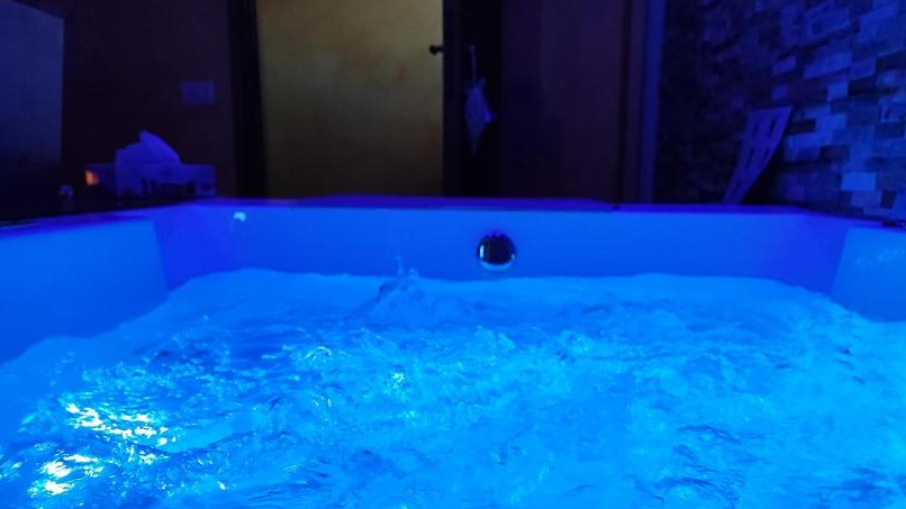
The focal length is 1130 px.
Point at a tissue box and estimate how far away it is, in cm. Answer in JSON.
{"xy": [152, 180], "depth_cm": 192.6}
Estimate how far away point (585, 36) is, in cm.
252.2
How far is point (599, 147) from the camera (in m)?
2.594
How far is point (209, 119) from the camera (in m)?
2.567
